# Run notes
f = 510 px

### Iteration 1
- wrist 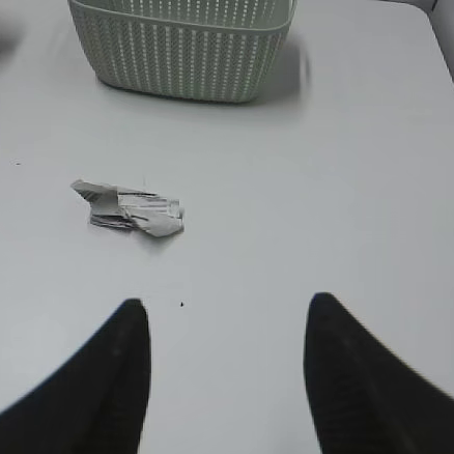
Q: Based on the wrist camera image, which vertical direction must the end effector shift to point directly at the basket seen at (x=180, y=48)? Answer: Up, toward the basket seen at (x=180, y=48).

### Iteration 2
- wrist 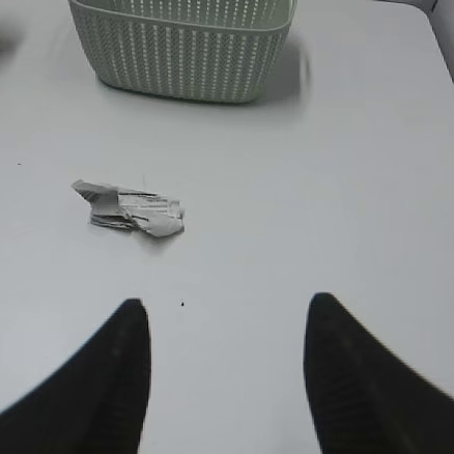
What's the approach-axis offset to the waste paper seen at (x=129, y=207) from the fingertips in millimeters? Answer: 280 millimetres forward.
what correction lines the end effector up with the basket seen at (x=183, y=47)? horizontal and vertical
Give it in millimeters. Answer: Slide 34 millimetres left and 35 millimetres up.
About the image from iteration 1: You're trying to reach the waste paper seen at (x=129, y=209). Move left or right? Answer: I'd say left.
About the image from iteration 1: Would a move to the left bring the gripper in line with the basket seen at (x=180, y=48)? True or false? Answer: True.
